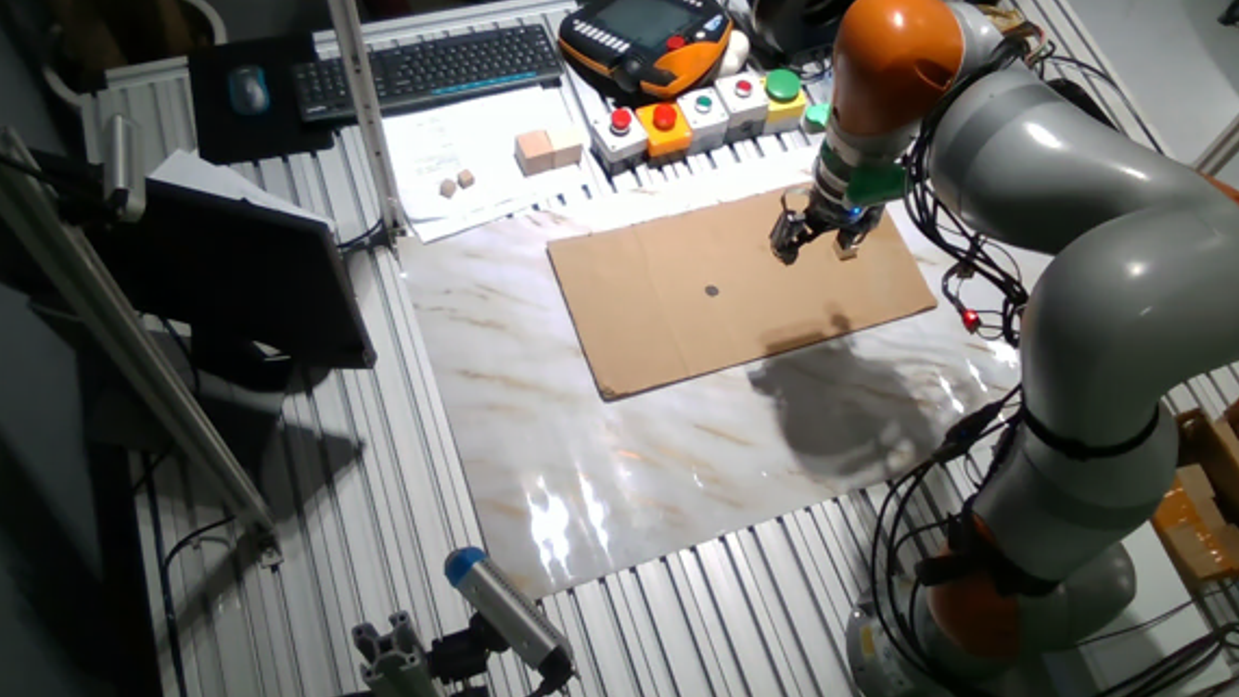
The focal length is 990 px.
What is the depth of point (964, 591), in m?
0.95
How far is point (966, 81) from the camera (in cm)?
100.7
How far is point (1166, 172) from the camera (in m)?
0.79
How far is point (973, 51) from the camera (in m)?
1.00
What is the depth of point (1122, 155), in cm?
80.6
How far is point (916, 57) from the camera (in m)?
0.95
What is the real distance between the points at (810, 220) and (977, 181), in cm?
40.0
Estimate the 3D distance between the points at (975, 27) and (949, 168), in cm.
21.6
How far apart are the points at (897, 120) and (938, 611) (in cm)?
49.9
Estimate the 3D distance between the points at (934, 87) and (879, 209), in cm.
30.1
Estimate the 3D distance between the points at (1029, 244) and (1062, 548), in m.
0.27
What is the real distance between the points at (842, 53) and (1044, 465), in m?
0.45
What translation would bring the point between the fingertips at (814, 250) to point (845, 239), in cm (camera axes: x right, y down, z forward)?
4.2, -1.5, 0.3
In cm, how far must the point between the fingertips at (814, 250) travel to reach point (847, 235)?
4.8
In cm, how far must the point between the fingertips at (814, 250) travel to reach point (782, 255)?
5.9
